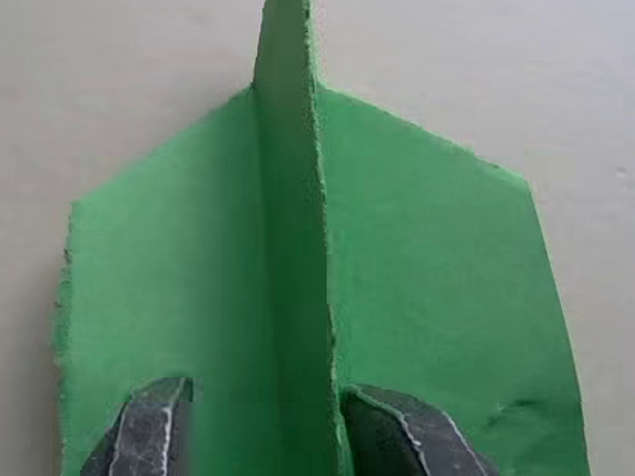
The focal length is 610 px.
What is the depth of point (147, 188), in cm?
12.4
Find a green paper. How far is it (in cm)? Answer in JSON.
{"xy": [305, 247], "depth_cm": 11.1}
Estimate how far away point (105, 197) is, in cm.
12.2
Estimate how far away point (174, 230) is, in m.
0.121
